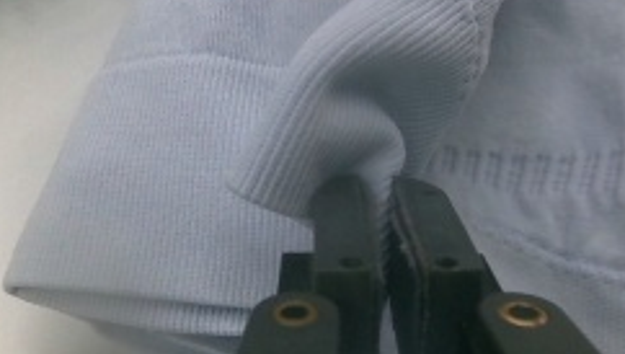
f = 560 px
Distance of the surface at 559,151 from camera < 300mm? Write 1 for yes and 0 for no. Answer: 1
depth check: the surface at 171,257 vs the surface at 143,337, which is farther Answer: the surface at 143,337
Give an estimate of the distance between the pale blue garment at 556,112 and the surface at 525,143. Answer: 13mm
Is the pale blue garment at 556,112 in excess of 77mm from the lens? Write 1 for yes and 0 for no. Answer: 1
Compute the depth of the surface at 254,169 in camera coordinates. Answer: 103mm
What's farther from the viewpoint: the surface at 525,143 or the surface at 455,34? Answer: the surface at 525,143
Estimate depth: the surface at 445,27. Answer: 106mm
